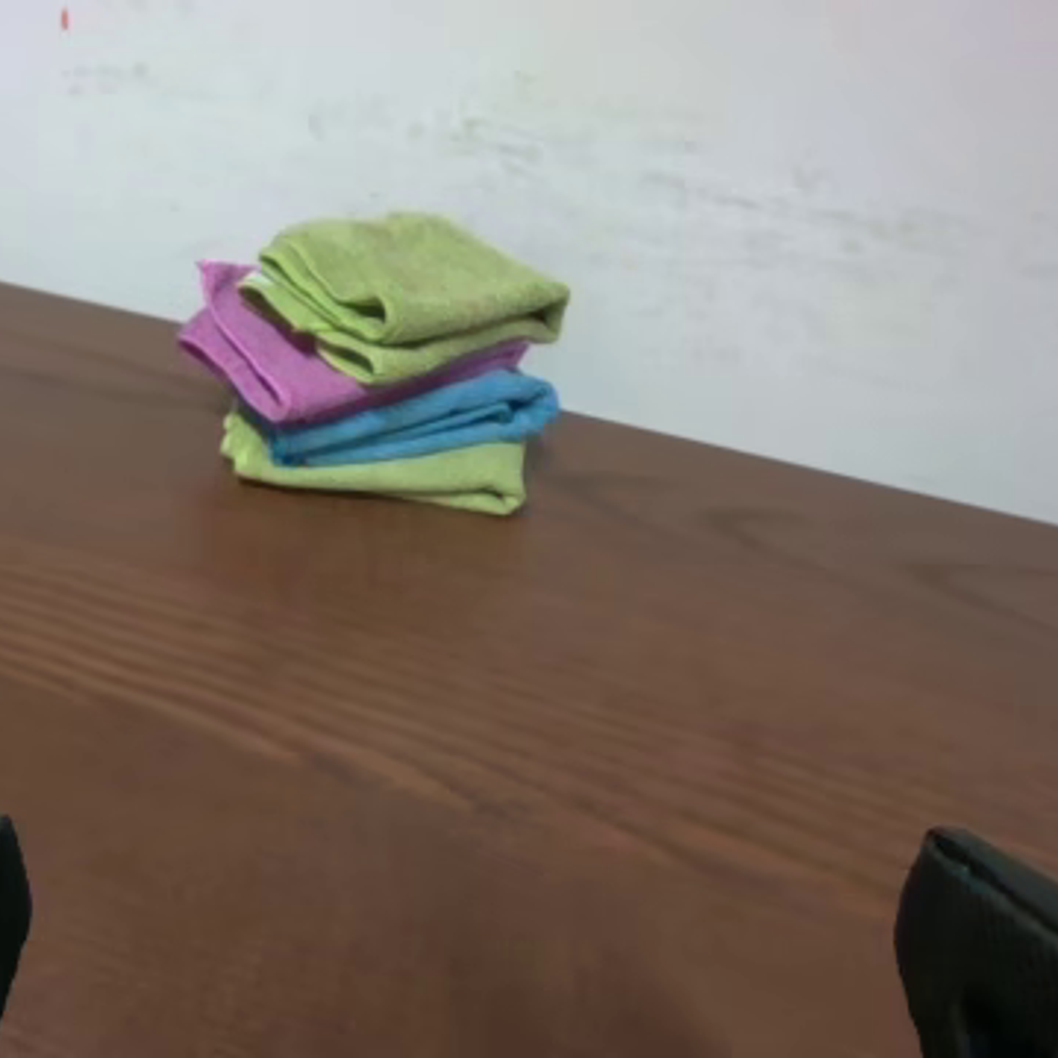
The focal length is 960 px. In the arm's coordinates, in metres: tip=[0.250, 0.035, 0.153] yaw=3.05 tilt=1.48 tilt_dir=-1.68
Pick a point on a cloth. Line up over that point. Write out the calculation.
Cloth: pixel (295, 392)
Spot straight below the gripper: below the picture
Error right in the picture ~ -0.059 m
Error up in the picture ~ 0.346 m
Picture right, in the arm's axes = (cos(yaw), sin(yaw)) = (cos(3.05), sin(3.05)) = (-0.996, 0.091)
Picture up, in the arm's axes = (-sin(yaw), cos(yaw)) = (-0.091, -0.996)
Move = error right * picture right + error up * picture up = -0.059 * (-0.996, 0.091) + 0.346 * (-0.091, -0.996) = (0.027, -0.350) m
Target = tip + move = (0.250, 0.035) + (0.027, -0.350) = (0.277, -0.315) m
Distance to move = sqrt(0.027**2 + (-0.350)**2) = 0.351 m
Lined up to begin with (within 0.02 m)? 0.351 >= 0.02, so no
